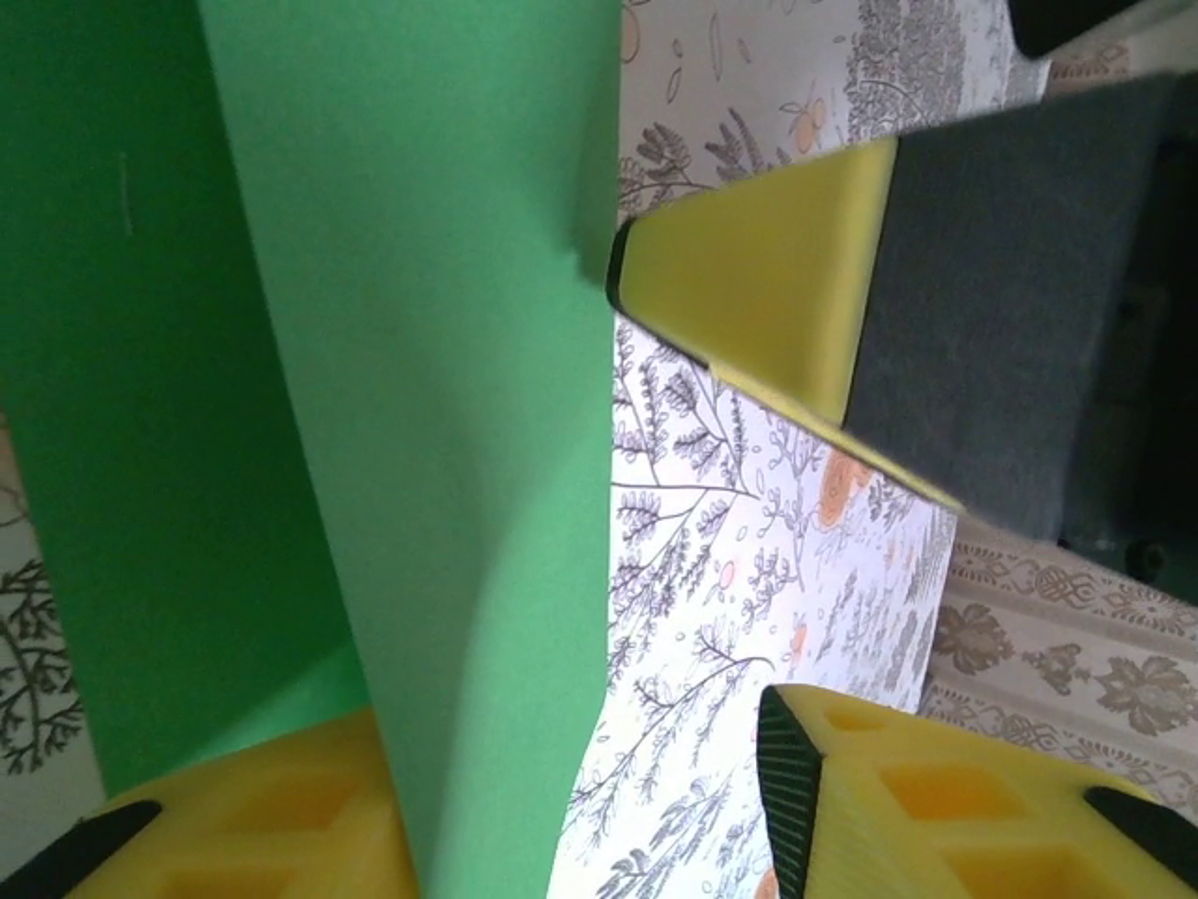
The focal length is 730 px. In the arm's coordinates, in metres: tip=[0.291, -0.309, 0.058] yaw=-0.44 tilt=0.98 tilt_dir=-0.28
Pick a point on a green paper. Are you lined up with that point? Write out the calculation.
Green paper: at (143, 394)
Going straight down, the gripper lands at: (402, 623)
Error right in the image: about -0.031 m
Error up in the image: about 0.044 m
Image right, in the arm's axes = (cos(yaw), sin(yaw)) = (cos(-0.44), sin(-0.44)) = (0.905, -0.426)
Image up, in the arm's axes = (-sin(yaw), cos(yaw)) = (0.426, 0.905)
Move = error right * image right + error up * image up = -0.031 * (0.905, -0.426) + 0.044 * (0.426, 0.905) = (-0.009, 0.053) m
Goal = tip + move = (0.291, -0.309) + (-0.009, 0.053) = (0.282, -0.256) m
Distance to move = sqrt((-0.009)^2 + 0.053^2) = 0.054 m
Lined up (within 0.02 m)? 0.054 >= 0.02, so no
